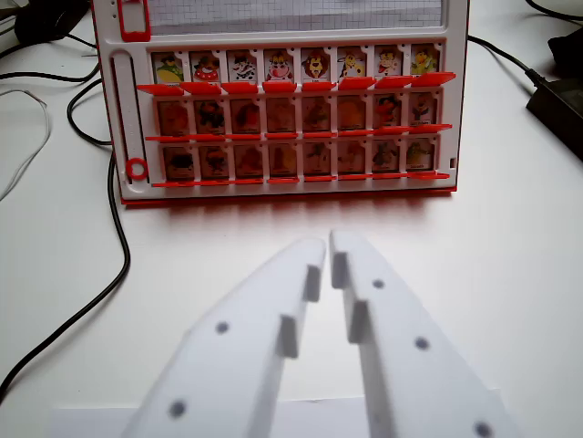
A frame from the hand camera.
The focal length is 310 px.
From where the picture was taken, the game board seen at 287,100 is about 0.275 metres away.
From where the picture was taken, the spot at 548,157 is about 0.322 metres away.
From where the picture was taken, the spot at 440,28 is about 0.265 metres away.
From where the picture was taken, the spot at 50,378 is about 0.212 metres away.
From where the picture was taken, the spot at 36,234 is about 0.276 metres away.
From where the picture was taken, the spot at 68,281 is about 0.251 metres away.
